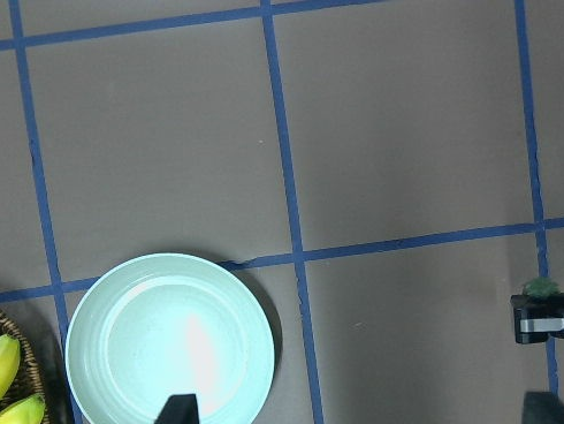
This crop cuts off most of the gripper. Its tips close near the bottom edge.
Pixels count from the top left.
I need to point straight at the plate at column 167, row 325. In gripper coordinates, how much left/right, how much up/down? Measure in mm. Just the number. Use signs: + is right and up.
-168, -85
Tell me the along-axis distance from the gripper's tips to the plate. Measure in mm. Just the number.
347
